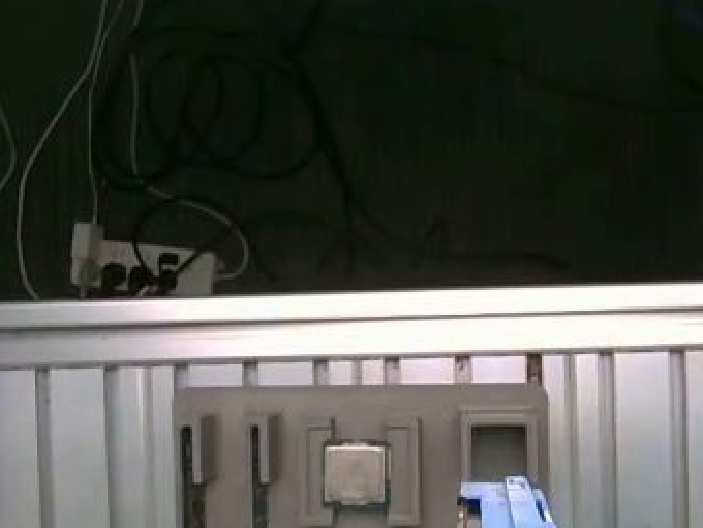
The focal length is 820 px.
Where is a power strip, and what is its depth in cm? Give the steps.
Location: (104, 266)
Edge pixels: (70, 254), (212, 289)
Size in the image = √((212 - 70)² + (289 - 254)²) = 146 px
Actual size ≈ 22.6 cm
Depth = focal length · actual size / size in the image = 820 · 22.6 / 146 = 126.9 cm
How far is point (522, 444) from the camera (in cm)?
44.2
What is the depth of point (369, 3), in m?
1.279
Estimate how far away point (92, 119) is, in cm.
129.7
